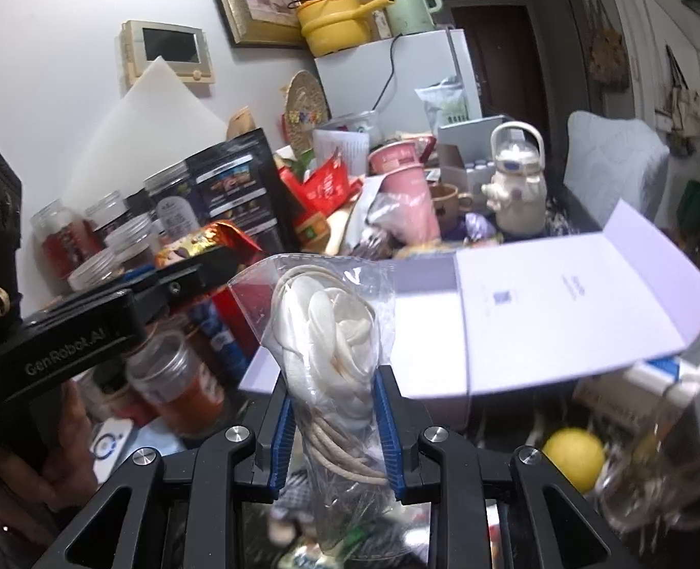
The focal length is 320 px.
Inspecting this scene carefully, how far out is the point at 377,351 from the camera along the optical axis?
0.12m

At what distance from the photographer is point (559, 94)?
241.8cm

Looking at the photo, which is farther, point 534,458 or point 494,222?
point 494,222

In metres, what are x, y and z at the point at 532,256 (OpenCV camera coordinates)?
(0.224, -0.035, 0.341)

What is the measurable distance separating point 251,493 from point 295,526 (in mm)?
189

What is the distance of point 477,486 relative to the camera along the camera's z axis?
0.185 feet

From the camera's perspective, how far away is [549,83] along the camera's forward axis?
8.174 feet

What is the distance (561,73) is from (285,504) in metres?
3.85

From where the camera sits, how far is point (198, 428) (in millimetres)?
304

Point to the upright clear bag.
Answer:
(328,350)

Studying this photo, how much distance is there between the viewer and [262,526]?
0.22 m

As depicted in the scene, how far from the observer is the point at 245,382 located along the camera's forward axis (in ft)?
0.99

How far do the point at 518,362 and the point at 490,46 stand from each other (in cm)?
391.7

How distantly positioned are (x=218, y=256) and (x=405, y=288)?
333 mm

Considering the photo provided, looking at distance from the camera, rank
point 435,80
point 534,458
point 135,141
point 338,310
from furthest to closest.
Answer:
1. point 435,80
2. point 135,141
3. point 338,310
4. point 534,458

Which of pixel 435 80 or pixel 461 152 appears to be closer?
pixel 461 152

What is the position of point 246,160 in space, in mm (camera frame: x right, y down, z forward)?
(-147, -180, 413)

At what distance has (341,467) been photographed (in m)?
0.10
